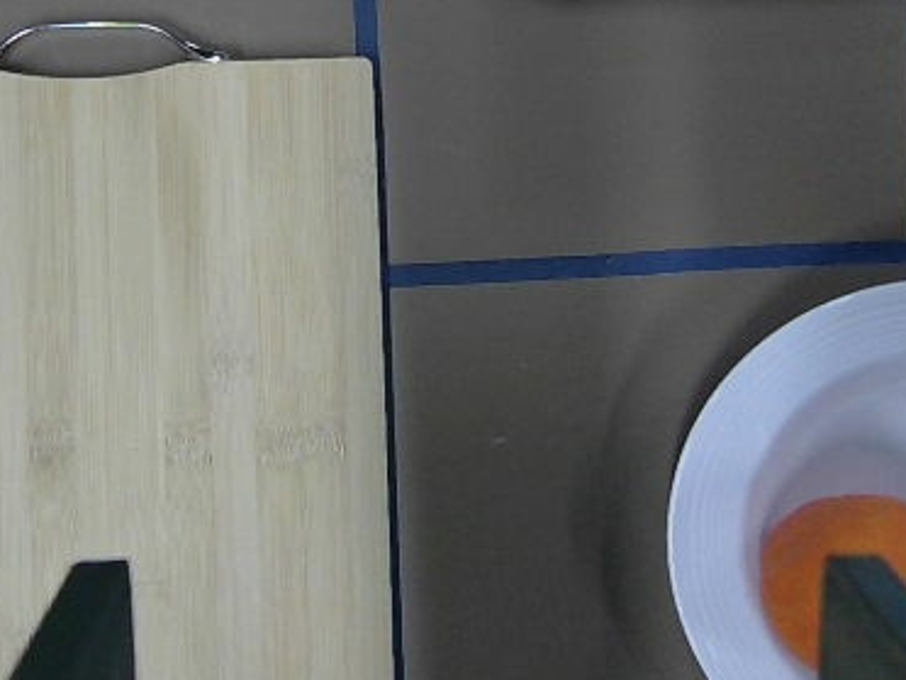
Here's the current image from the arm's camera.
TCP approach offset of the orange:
11.7 inches
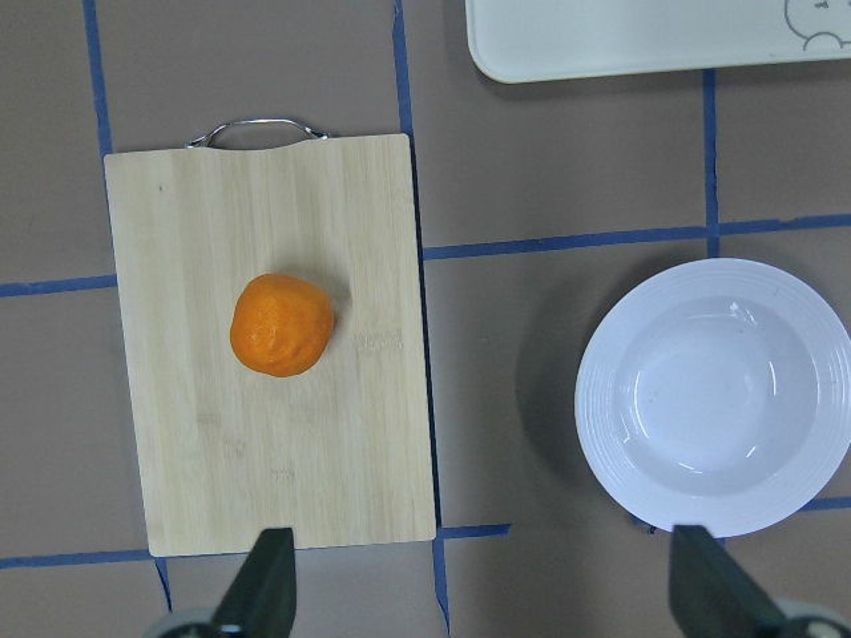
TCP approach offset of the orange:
10.5 inches
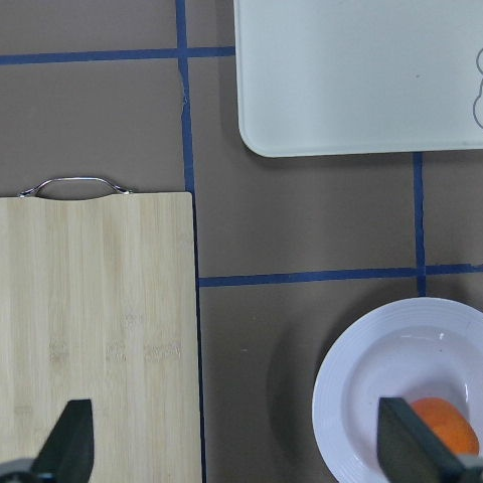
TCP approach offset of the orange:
10.7 inches
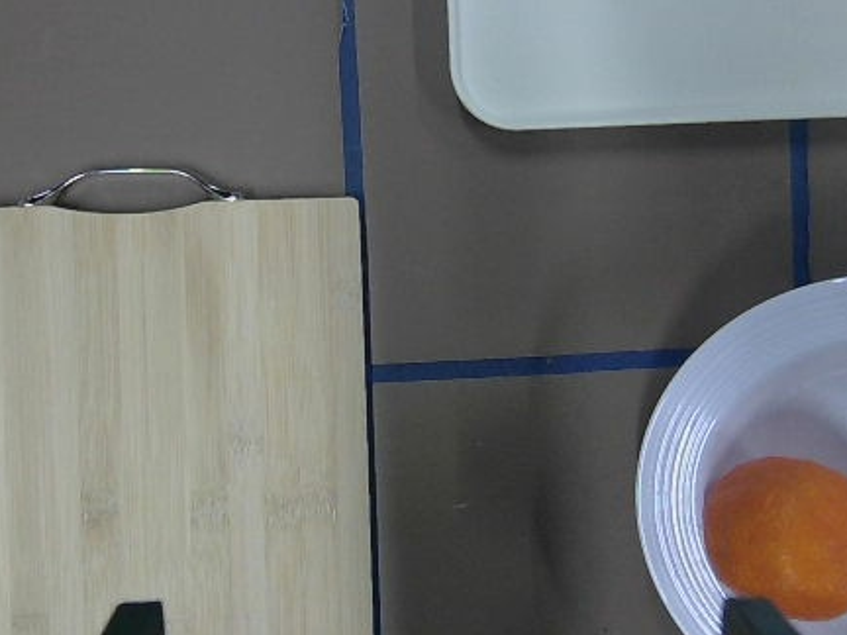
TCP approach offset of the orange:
10.3 inches
